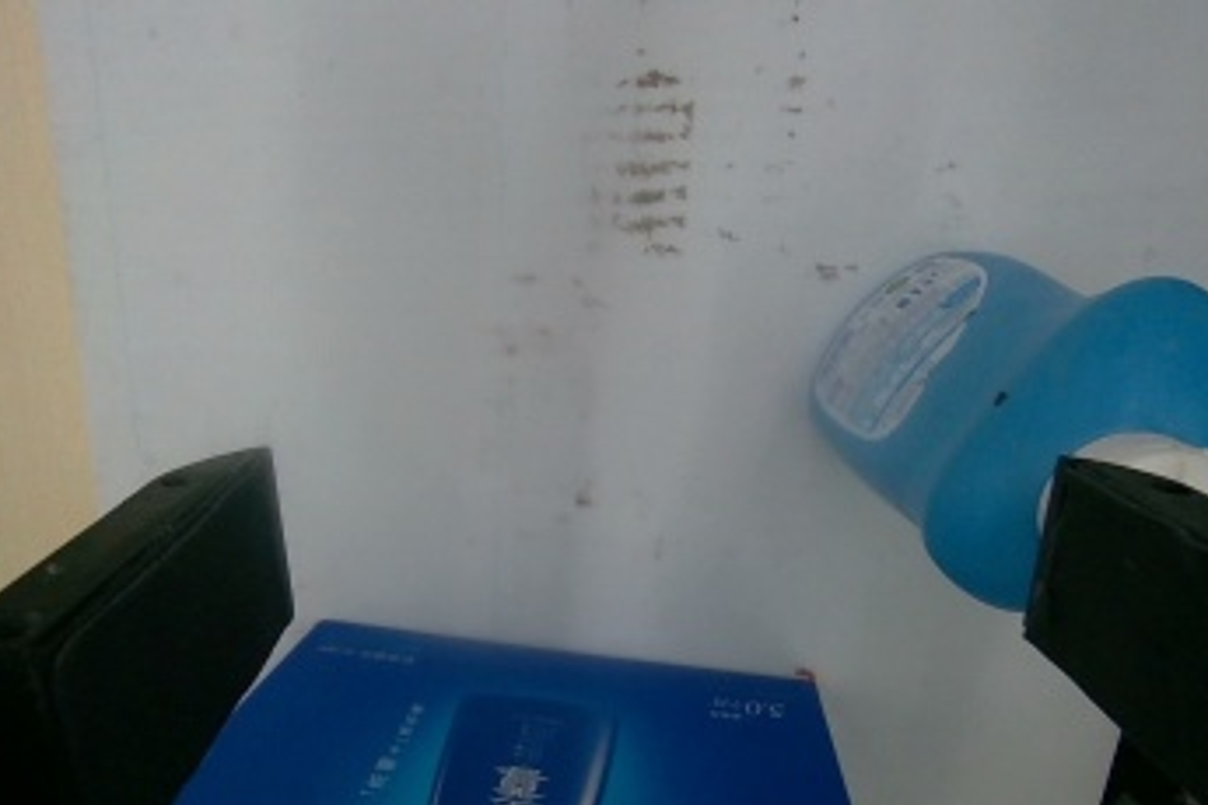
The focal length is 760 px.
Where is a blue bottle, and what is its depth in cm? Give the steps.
Position in the image: (989, 376)
Edges: (878, 489), (1204, 291)
Apparent span = sqrt((1204 - 878)**2 + (489 - 291)**2) = 381 px
Physical span ~ 9.3 cm
Distance from the camera = focal length * physical span / apparent span = 760 * 9.3 / 381 = 18.6 cm
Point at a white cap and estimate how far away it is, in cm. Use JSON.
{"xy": [1164, 453], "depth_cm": 12.7}
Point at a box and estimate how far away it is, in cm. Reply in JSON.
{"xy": [425, 736], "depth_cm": 30.3}
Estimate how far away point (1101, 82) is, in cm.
28.4
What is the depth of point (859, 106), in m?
0.295
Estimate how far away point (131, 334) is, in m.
0.356
